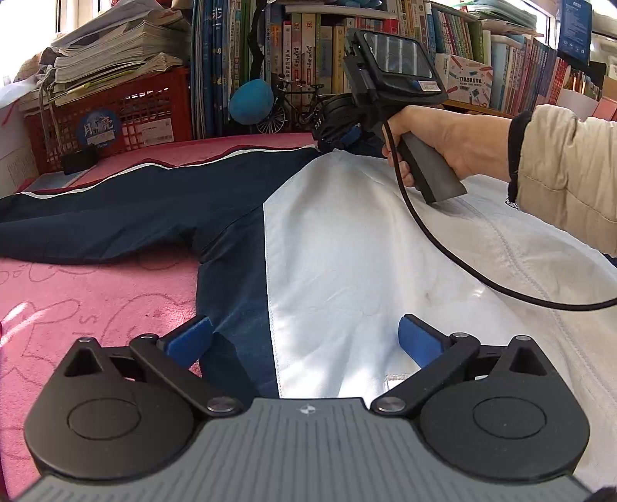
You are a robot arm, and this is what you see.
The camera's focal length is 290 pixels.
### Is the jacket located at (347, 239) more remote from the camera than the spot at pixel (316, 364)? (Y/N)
Y

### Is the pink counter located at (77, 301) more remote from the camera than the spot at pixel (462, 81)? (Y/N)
N

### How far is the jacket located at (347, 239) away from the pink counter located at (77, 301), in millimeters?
It's about 203 mm.

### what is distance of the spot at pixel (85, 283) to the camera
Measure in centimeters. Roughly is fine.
I'd say 17 cm.

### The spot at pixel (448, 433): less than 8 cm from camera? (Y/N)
Y

